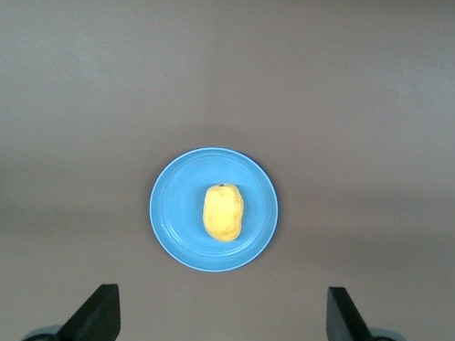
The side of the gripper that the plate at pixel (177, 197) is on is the left.
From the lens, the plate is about 56.0 centimetres away.
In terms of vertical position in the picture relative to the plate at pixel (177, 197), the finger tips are further down.
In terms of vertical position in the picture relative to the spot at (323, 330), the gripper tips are further up.
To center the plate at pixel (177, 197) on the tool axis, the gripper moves 10.0 centimetres left and 3.5 centimetres down.
